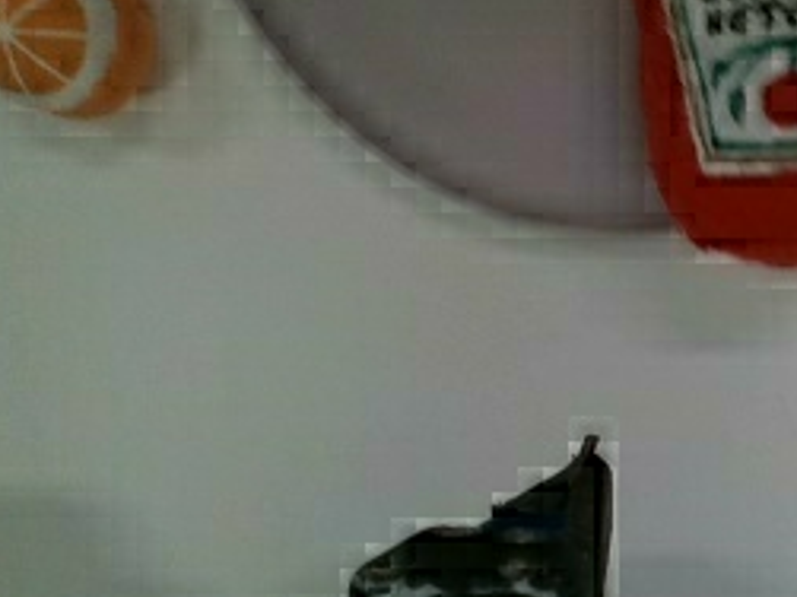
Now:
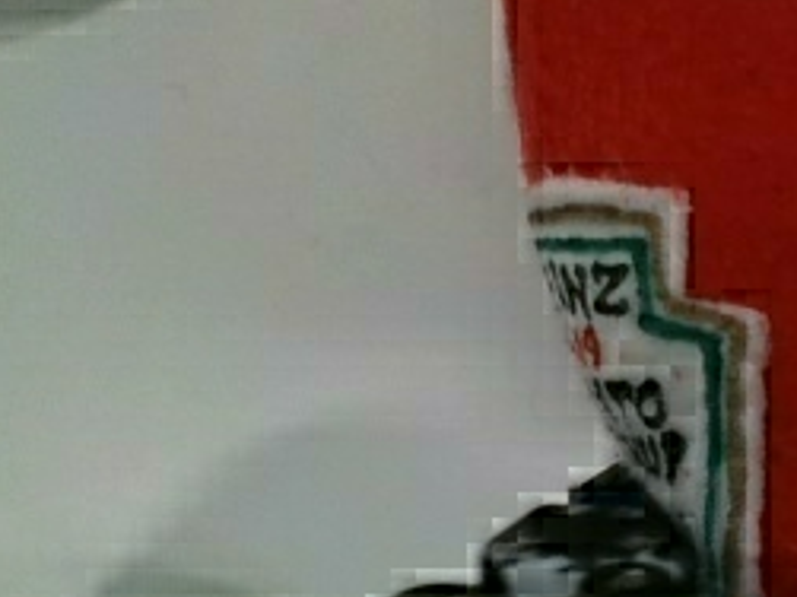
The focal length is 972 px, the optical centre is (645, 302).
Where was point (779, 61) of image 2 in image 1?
out of view
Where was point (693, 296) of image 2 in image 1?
out of view
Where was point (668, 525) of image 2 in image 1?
on the gripper
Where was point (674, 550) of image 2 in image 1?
on the gripper
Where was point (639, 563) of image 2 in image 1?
on the gripper
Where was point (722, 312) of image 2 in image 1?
out of view
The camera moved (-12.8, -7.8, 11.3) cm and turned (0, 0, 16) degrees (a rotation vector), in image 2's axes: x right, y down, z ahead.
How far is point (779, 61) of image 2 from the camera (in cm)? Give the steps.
Same point in image 1: out of view, so can't triangulate
Depth by eye ≈ 12.1 cm
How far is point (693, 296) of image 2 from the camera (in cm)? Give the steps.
Same point in image 1: out of view, so can't triangulate
Depth by eye ≈ 12.3 cm
